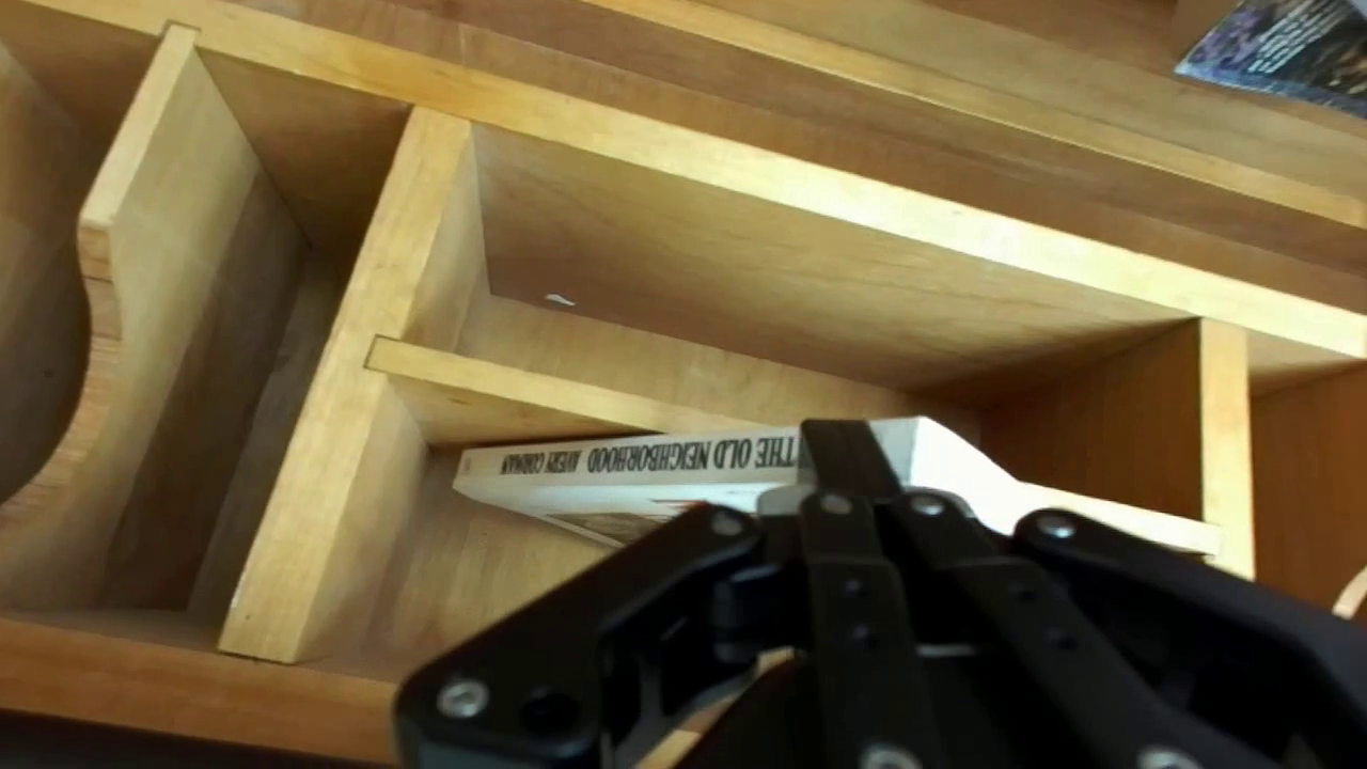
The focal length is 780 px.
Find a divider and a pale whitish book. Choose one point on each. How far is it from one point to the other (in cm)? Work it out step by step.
Divider: pixel (348, 479), depth ≈ 20.1 cm
Pale whitish book: pixel (610, 487), depth ≈ 22.8 cm
Gap in the image plane ≈ 6.5 cm
Depth gap = 22.8 - 20.1 = 2.7 cm
Straight-line distance = √(gap in the image plane² + depth gap²) = √(6.5² + 2.7²) = 7.0 cm
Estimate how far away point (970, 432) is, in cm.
40.0
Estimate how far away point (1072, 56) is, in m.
0.376
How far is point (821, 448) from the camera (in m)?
0.153
